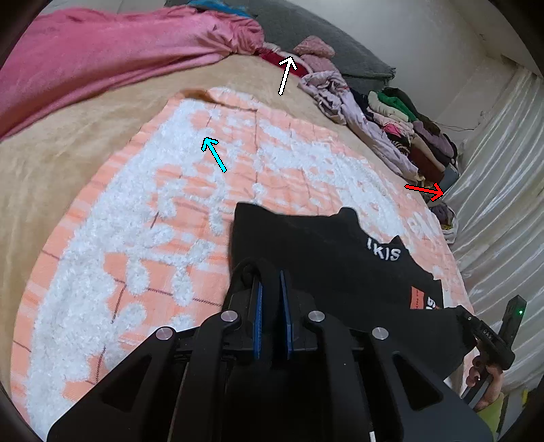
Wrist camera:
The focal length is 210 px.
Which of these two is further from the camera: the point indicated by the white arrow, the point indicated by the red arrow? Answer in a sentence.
The point indicated by the red arrow sits farther back.
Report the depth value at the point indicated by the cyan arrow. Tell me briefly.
Roughly 9.6in from the viewpoint.
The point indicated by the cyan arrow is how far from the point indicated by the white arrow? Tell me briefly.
roughly 55.2in
